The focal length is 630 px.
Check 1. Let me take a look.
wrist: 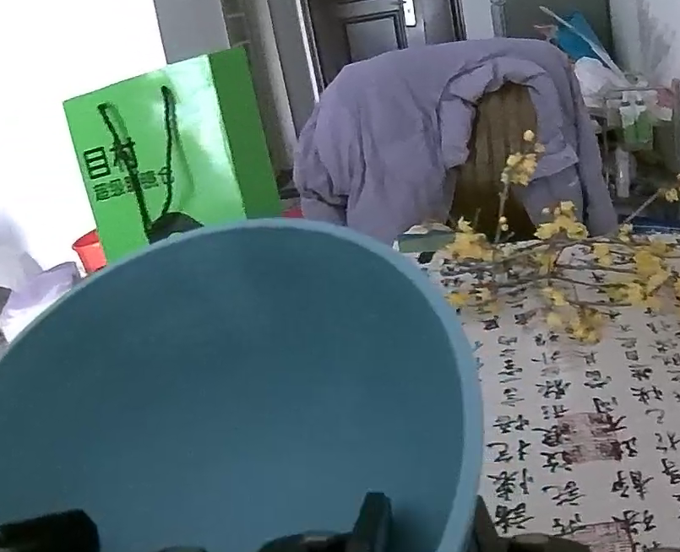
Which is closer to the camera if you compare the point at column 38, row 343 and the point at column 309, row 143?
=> the point at column 38, row 343
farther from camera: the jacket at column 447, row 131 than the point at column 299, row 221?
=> yes
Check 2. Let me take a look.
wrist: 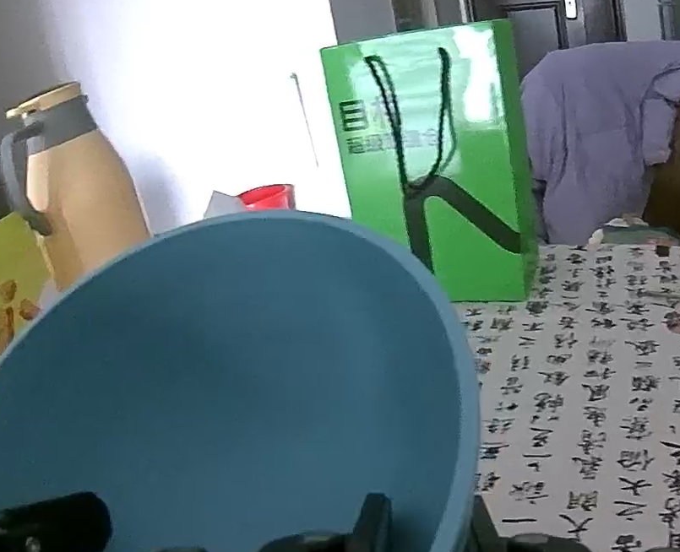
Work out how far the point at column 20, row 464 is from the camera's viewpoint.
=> approx. 16 cm
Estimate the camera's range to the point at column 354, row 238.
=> approx. 15 cm
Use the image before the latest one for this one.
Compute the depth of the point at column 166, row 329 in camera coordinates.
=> approx. 19 cm
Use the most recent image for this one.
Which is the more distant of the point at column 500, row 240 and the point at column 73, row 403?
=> the point at column 500, row 240
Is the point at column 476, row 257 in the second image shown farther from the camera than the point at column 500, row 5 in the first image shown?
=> no
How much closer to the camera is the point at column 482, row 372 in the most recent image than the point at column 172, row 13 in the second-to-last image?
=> 241 cm
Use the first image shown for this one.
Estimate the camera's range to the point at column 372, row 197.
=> approx. 128 cm
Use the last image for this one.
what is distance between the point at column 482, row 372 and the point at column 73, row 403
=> approx. 42 cm
